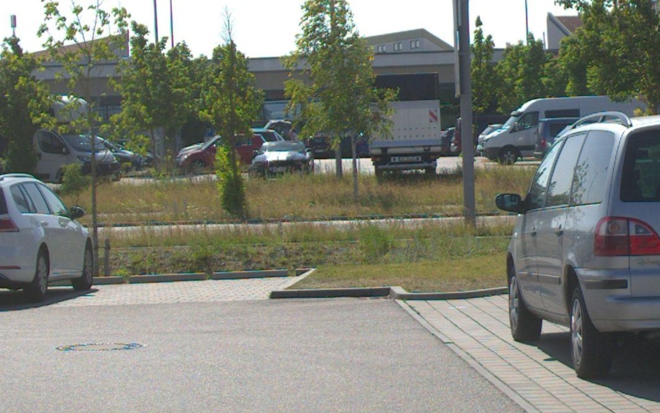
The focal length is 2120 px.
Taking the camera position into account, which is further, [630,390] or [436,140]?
[436,140]

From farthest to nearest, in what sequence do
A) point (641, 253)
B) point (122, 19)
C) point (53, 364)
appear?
point (122, 19) > point (53, 364) > point (641, 253)

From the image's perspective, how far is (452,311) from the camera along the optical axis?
2030cm

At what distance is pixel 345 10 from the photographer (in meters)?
61.5

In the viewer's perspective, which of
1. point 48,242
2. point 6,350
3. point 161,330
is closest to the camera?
point 6,350

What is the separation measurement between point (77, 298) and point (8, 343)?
712 cm

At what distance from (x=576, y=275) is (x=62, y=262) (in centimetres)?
1099

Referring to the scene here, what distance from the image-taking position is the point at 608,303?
13.6 metres

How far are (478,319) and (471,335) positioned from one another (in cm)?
141

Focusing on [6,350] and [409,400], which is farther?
[6,350]

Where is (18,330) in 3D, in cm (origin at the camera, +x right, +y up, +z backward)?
(-282, -112, -1938)

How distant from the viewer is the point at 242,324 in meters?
19.3

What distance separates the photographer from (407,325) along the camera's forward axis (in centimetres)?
1885

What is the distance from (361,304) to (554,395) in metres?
7.98

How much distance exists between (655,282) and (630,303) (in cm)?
21

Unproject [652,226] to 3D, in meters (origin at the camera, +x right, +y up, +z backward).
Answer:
(2.03, -0.12, -13.26)

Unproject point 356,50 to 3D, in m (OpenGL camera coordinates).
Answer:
(0.77, 4.49, -61.48)

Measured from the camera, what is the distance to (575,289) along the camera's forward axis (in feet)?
47.9

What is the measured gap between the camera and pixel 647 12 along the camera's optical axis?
33.0 meters

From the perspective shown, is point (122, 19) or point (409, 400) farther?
point (122, 19)

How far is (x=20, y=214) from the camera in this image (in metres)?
23.6

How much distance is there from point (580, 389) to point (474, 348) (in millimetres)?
3007

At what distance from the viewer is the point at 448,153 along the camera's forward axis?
6757cm
